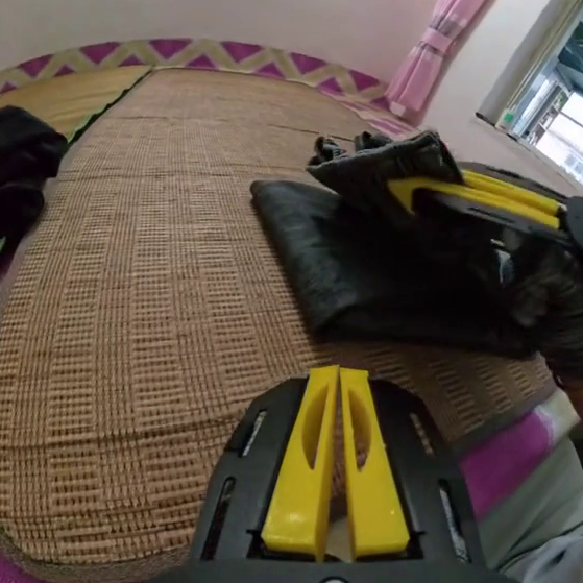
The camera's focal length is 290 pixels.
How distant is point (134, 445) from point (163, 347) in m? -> about 0.068 m
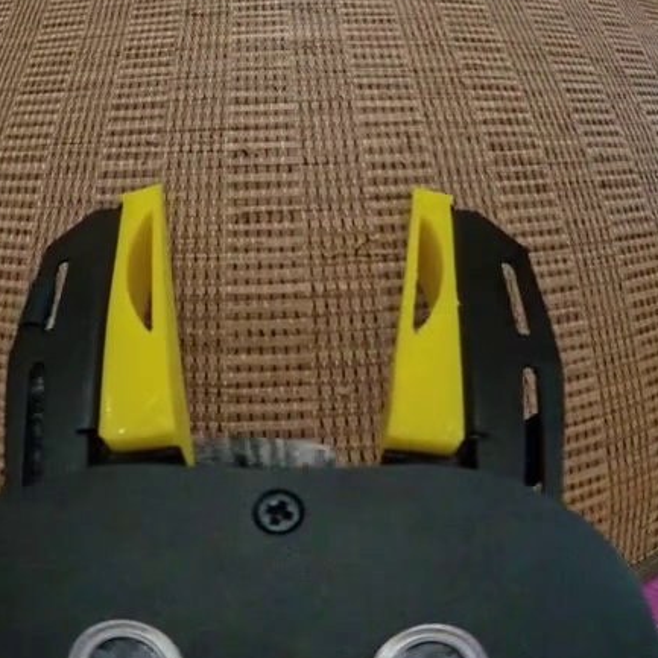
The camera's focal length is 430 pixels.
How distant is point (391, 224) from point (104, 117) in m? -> about 0.090 m
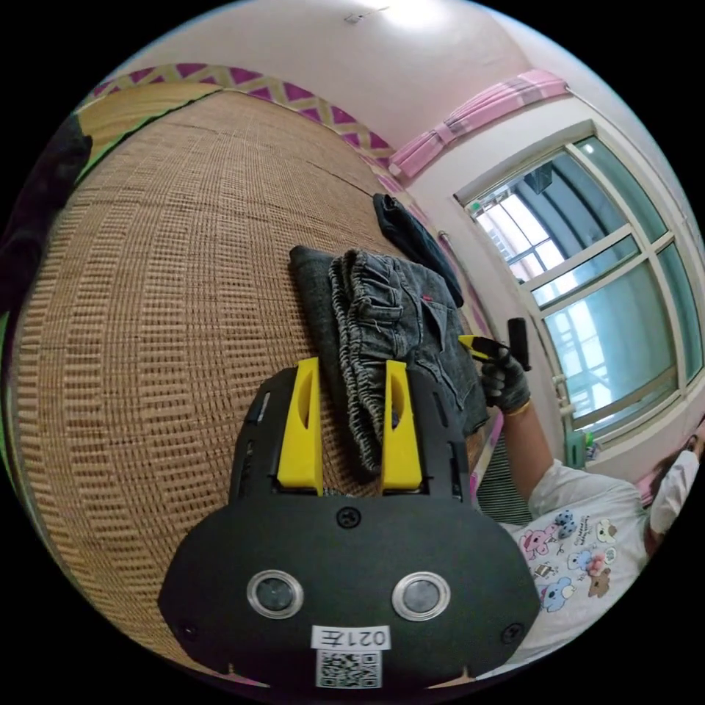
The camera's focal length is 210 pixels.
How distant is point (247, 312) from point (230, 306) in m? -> about 0.014 m
